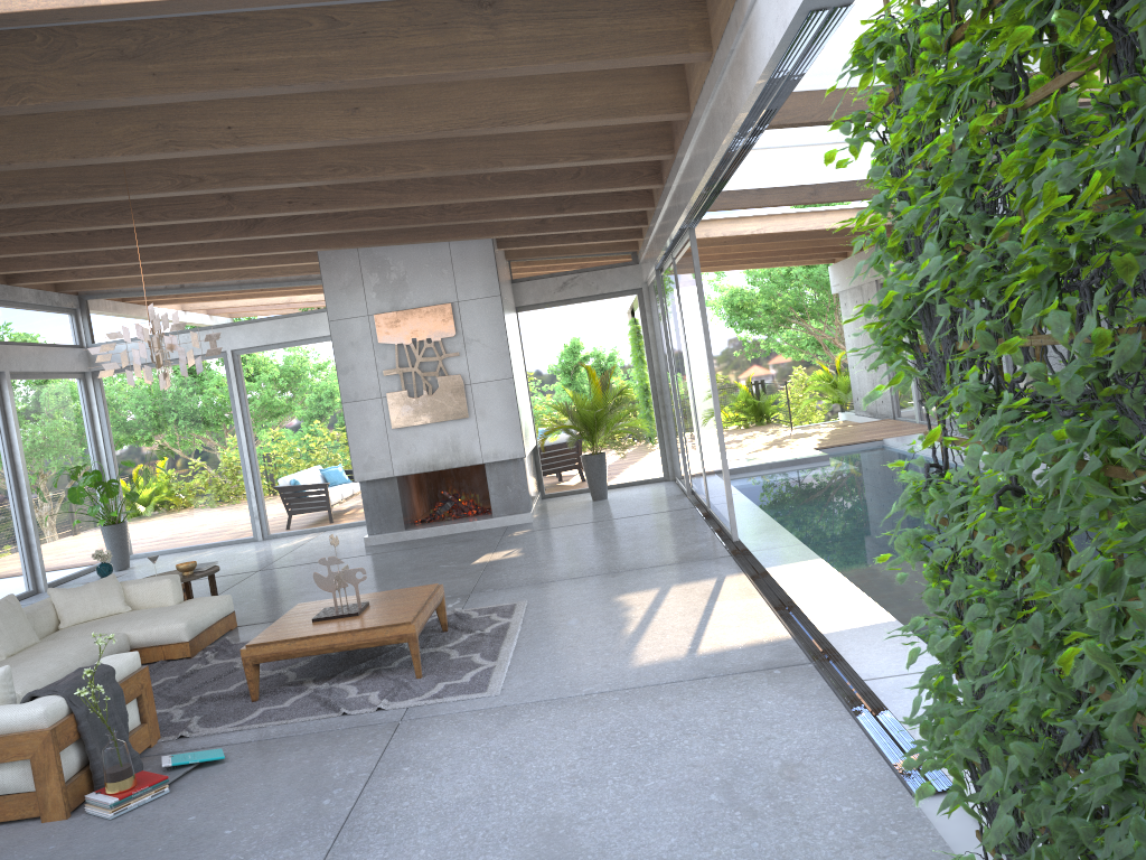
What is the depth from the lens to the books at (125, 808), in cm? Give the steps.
Edge pixels: (85, 808), (169, 791)
True span across the view ≈ 39.7 cm
Apparent span = √((169 - 85)² + (808 - 791)²) = 86 px
Focal length ≈ 990 px
Distance from the camera = focal length × true span / apparent span = 990 × 39.7 / 86 = 457.0 cm
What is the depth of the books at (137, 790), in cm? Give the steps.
Edge pixels: (85, 798), (168, 777)
True span across the view ≈ 39.4 cm
Apparent span = √((168 - 85)² + (798 - 777)²) = 86 px
Distance from the camera = focal length × true span / apparent span = 990 × 39.4 / 86 = 453.6 cm
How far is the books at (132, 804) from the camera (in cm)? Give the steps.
Edge pixels: (84, 807), (169, 791)
True span across the view ≈ 39.8 cm
Apparent span = √((169 - 84)² + (807 - 791)²) = 86 px
Distance from the camera = focal length × true span / apparent span = 990 × 39.8 / 86 = 458.2 cm
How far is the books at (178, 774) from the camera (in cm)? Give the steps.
Edge pixels: (162, 769), (200, 764)
True span across the view ≈ 18.9 cm
Apparent span = √((200 - 162)² + (769 - 764)²) = 38 px
Distance from the camera = focal length × true span / apparent span = 990 × 18.9 / 38 = 492.4 cm
